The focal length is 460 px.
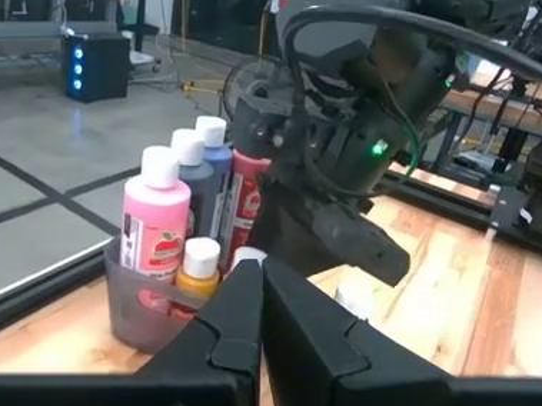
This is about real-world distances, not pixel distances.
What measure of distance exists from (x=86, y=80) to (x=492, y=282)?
338.2 centimetres

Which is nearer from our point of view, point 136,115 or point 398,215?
point 398,215

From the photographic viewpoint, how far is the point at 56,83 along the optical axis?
371.8 cm

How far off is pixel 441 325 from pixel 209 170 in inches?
11.62

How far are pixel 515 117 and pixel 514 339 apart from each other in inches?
57.39

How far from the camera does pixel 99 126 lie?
3091mm

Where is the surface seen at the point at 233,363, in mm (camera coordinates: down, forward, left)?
(21, 60, 5)

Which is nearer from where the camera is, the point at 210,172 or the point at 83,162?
the point at 210,172

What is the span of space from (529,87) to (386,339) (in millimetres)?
2101

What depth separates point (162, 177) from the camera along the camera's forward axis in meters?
0.328

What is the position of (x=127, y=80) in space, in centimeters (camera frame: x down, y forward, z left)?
(-102.6, 376.3, 120.1)

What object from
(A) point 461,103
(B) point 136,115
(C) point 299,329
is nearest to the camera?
(C) point 299,329

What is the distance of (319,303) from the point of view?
0.082 meters

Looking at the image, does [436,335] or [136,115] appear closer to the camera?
[436,335]

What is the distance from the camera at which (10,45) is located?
10.645ft

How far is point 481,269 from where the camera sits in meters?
0.622

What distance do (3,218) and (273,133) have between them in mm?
2001

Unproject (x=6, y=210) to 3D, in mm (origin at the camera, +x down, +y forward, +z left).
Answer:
(36, 1976, 1193)

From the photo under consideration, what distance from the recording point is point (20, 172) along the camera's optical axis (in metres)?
2.303

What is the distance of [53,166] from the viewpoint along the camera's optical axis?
8.039ft

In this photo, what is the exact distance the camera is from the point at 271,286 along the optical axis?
0.090m

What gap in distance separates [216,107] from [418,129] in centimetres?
369.8

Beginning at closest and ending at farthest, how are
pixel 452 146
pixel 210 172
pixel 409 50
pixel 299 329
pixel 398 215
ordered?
1. pixel 299 329
2. pixel 409 50
3. pixel 210 172
4. pixel 398 215
5. pixel 452 146
